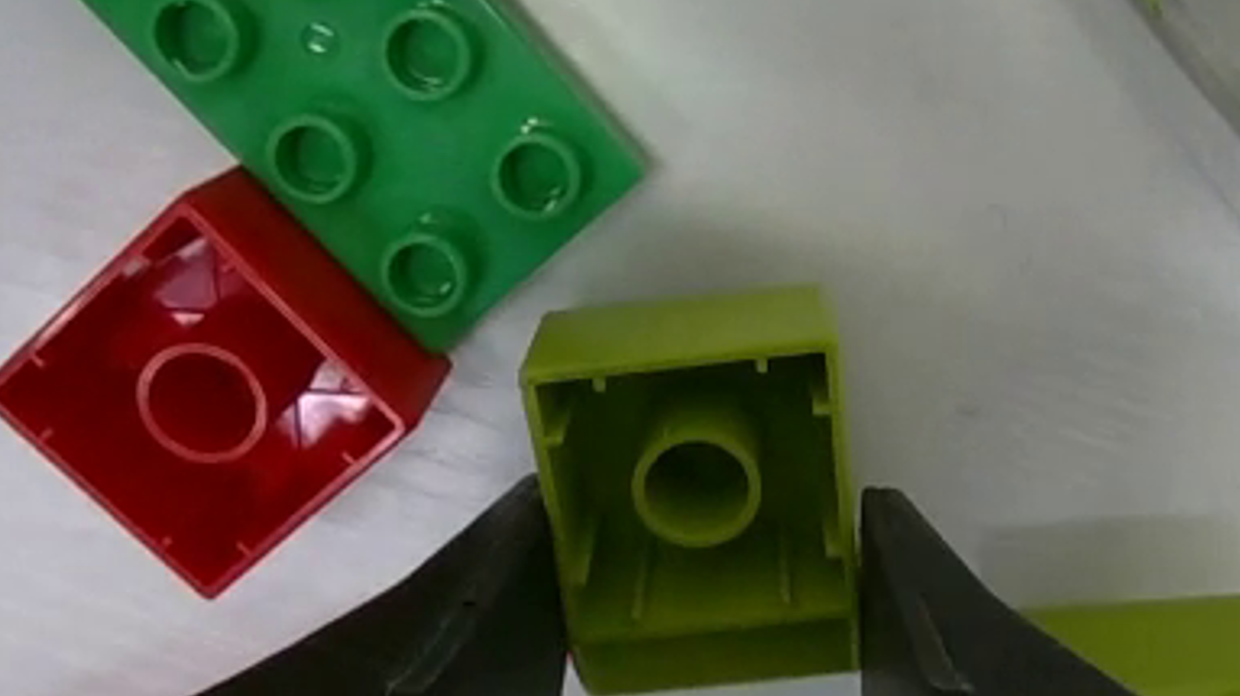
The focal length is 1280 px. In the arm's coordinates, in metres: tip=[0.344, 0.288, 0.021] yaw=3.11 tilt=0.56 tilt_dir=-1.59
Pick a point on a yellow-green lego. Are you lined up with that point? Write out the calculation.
Yellow-green lego: at (681, 415)
Spot straight below the gripper: (713, 513)
Error right in the image ≈ -0.003 m
Error up in the image ≈ 0.019 m
Image right, in the arm's axes = (cos(yaw), sin(yaw)) = (cos(3.11), sin(3.11)) = (-1.000, 0.032)
Image up, in the arm's axes = (-sin(yaw), cos(yaw)) = (-0.032, -1.000)
Move = error right × image right + error up × image up = -0.003 × (-1.000, 0.032) + 0.019 × (-0.032, -1.000) = (0.002, -0.019) m
Goal = tip + move = (0.344, 0.288) + (0.002, -0.019) = (0.346, 0.269) m
Distance to move = √(0.002² + (-0.019)²) = 0.019 m
Lined up (within 0.02 m)? 0.019 < 0.02, so yes
